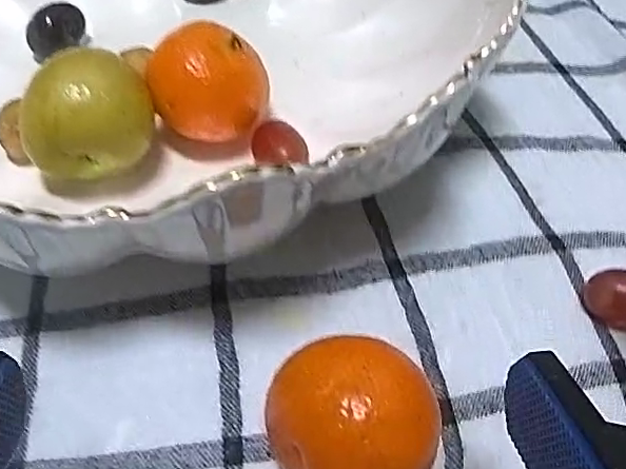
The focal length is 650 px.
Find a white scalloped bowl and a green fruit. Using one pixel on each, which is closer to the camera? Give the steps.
White scalloped bowl: pixel (378, 52), depth ≈ 27.9 cm
Green fruit: pixel (84, 114), depth ≈ 20.5 cm
Compare the depths: 20.5 < 27.9
Answer: green fruit
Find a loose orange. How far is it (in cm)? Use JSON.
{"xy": [352, 423], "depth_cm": 13.5}
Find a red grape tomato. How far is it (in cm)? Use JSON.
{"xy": [278, 142], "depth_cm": 22.5}
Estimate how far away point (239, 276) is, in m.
0.211
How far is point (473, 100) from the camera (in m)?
0.269
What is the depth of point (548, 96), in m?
0.268
